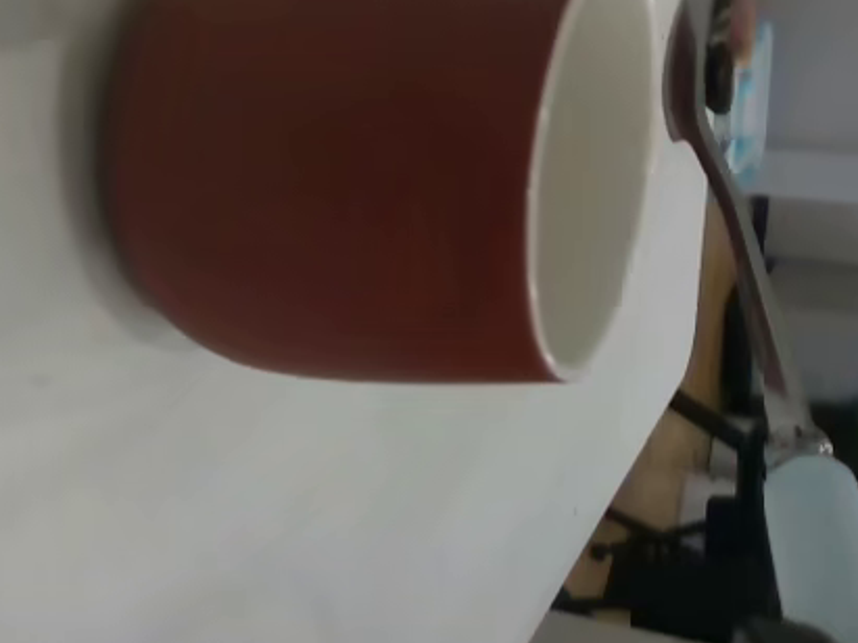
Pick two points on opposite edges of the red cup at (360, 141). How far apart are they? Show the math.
True span ≈ 11.6 cm
Edge pixels: (97, 128), (651, 157)
Span in the image = √((651 - 97)² + (157 - 128)²) = 555 px
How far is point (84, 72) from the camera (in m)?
0.240
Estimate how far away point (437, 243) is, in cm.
21.4
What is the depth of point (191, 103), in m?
0.227
